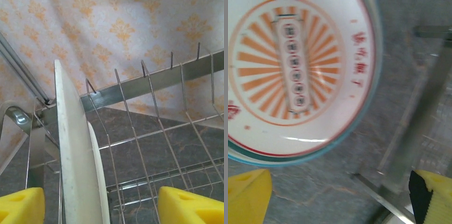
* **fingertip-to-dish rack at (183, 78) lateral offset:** 0.094 m to the right.
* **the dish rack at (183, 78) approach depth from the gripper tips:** 0.163 m.
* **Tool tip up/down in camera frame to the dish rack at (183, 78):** Up.
